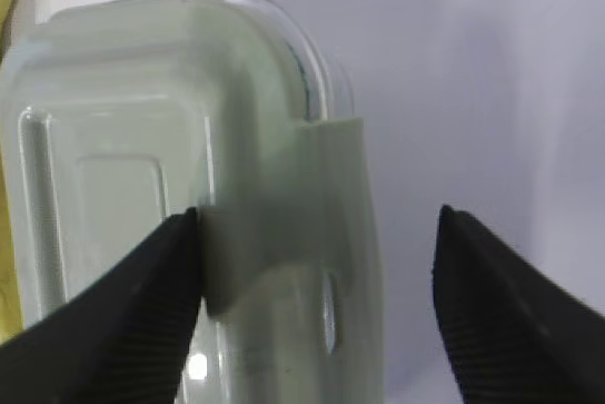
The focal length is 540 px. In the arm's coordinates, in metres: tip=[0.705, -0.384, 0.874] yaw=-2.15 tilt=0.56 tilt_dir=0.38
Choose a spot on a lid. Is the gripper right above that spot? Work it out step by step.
Lid: pixel (130, 196)
Where the gripper would land: (316, 246)
Error right in the picture: about -0.043 m
Error up in the picture: about 0.010 m
Picture right, in the arm's axes = (cos(yaw), sin(yaw)) = (cos(-2.15), sin(-2.15)) = (-0.547, -0.837)
Picture up, in the arm's axes = (-sin(yaw), cos(yaw)) = (0.837, -0.547)
Move = error right * picture right + error up * picture up = -0.043 * (-0.547, -0.837) + 0.010 * (0.837, -0.547) = (0.032, 0.031) m
Goal = tip + move = (0.705, -0.384) + (0.032, 0.031) = (0.737, -0.353) m
Length of the move = sqrt(0.032^2 + 0.031^2) = 0.045 m
Lined up (within 0.02 m)? 0.045 >= 0.02, so no
